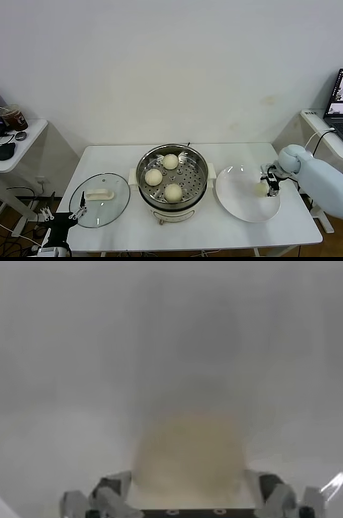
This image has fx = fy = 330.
Query: Depth of the plate at <53, 365> from the viewer?
[a] 223 mm [b] 468 mm
Result: [a]
Query: In this picture, how far from the camera is point <330, 377>?
[a] 33 mm [b] 65 mm [c] 254 mm [d] 128 mm
Result: [c]
Query: Tell me how far into the scene point <11, 413> sits, measured from the camera.
[a] 223 mm [b] 328 mm
Result: [a]
Query: Say the depth of point <149, 266>.
[a] 116 mm [b] 228 mm [c] 448 mm [d] 59 mm
Result: [b]
Query: how far is point <48, 310> from the plate at <53, 365> in real life
[a] 13 mm [b] 37 mm [c] 8 mm [d] 22 mm
Result: [b]
Query: How far would I have to move to get from point <330, 377> to point <149, 266> in a straight line?
[a] 161 mm [b] 324 mm
Result: [a]
